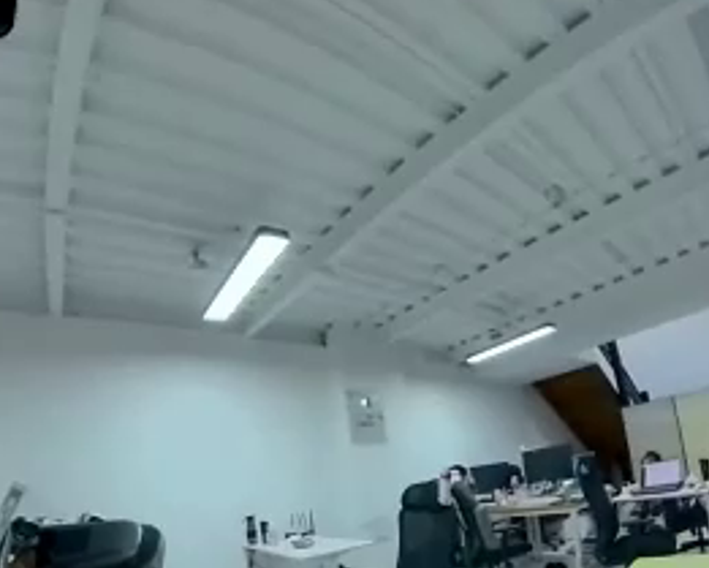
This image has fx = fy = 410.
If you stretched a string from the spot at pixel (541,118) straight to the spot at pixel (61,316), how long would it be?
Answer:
Roughly 3.77 m.
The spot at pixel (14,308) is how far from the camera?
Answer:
Roughly 2.92 m.
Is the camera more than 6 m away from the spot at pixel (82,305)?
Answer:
No.
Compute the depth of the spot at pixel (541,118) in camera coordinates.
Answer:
Roughly 2.20 m.
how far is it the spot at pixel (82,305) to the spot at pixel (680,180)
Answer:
Roughly 4.71 m.
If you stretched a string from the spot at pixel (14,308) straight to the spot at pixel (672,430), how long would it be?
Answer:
Roughly 8.35 m.
